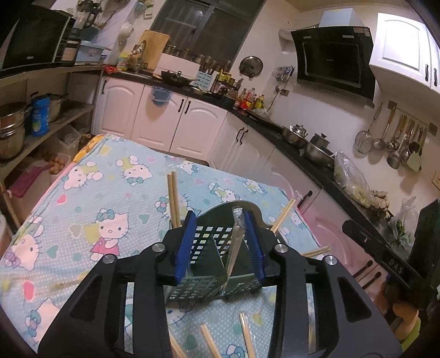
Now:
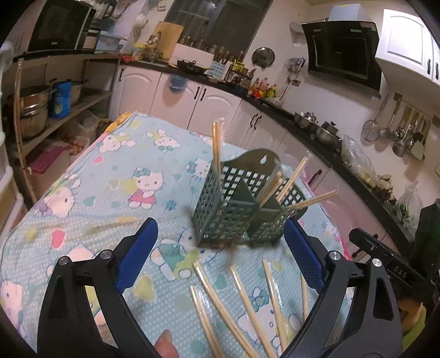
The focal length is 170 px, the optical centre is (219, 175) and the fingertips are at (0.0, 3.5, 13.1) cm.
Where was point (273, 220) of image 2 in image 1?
[249, 280]
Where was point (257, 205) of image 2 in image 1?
[224, 276]
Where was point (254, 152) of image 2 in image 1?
[223, 208]
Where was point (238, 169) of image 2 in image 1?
[205, 227]
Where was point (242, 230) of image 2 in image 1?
[212, 291]
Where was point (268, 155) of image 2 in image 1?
[241, 206]
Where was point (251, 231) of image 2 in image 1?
[224, 289]
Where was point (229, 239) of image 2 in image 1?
[200, 297]
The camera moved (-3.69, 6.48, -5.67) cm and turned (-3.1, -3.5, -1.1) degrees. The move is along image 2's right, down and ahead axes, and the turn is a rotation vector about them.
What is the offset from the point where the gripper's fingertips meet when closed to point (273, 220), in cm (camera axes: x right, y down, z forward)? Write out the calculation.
Same point in image 1: (249, 280)
Lens distortion: too large to triangulate
Estimated depth ≈ 26.8 cm
Right of the camera ≈ 9.1 cm
Down from the camera ≈ 7.5 cm
From the fingertips = (right, down, depth) − fingertips = (9.1, 7.5, 26.8) − (0.0, 3.5, 13.1) = (9.1, 4.0, 13.7) cm
Between the fingers? no
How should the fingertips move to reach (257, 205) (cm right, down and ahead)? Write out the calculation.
Same point in image 1: (224, 276)
Lens distortion: too large to triangulate
Estimated depth ≈ 23.1 cm
Right of the camera = (x − centre x) × depth ÷ focal length = (257 − 219) × 23.1 ÷ 170 = 5.2 cm
Down from the camera = (y − centre y) × depth ÷ focal length = (205 − 175) × 23.1 ÷ 170 = 4.1 cm
From the fingertips = (right, down, depth) − fingertips = (5.2, 4.1, 23.1) − (0.0, 3.5, 13.1) = (5.2, 0.6, 10.0) cm
Between the fingers? no
